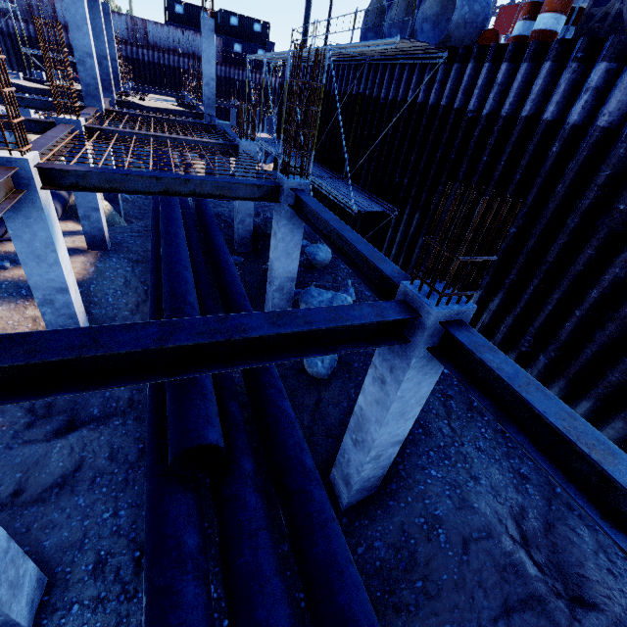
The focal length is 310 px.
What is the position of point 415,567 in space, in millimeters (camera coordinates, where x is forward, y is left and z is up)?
(4793, -1565, -3887)

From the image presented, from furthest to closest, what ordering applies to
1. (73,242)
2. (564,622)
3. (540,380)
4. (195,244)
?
(73,242), (195,244), (540,380), (564,622)

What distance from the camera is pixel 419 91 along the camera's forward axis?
9094mm

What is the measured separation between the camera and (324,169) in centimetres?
1386

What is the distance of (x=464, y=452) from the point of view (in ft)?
19.5

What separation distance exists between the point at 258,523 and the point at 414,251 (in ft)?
27.2

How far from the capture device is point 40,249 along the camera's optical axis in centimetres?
588

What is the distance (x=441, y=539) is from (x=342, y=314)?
4.24 metres

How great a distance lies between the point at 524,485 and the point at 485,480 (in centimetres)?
73

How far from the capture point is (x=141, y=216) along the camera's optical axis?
1683 cm

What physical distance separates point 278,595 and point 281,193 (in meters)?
6.87

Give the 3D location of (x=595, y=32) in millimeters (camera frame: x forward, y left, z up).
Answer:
(5938, -5334, 5316)

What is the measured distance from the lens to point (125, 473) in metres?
5.86

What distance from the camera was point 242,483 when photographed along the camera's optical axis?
166 inches

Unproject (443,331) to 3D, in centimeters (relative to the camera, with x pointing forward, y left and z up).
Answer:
(345, -143, -20)

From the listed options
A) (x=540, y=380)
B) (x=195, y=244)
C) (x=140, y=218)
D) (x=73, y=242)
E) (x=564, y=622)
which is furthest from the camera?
(x=140, y=218)

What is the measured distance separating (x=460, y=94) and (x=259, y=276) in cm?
808

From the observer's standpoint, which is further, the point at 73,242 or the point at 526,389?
the point at 73,242

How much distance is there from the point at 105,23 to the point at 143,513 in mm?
25169

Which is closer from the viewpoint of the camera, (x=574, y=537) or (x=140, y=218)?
(x=574, y=537)

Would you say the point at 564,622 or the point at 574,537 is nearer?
the point at 564,622

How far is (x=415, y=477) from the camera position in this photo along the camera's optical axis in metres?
5.63

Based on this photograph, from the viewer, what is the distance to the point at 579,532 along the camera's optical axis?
4.92m
